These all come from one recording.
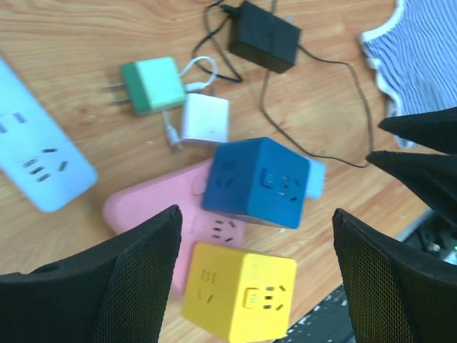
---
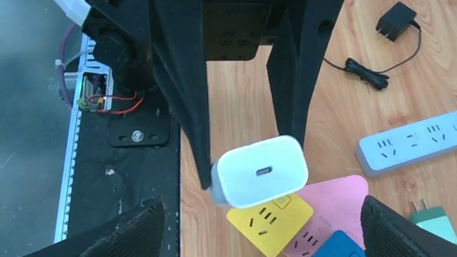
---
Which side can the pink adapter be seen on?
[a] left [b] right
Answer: [b] right
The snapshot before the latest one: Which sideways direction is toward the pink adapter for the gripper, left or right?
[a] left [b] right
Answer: [a] left
